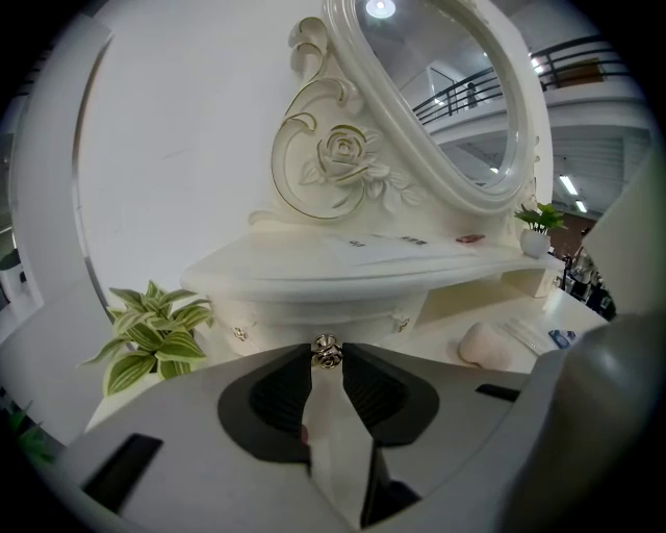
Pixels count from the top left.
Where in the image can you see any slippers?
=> Not visible
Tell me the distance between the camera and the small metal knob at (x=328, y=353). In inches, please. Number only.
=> 4.1
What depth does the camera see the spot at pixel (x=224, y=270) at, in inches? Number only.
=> 3.4
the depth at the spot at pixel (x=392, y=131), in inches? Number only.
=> 5.9
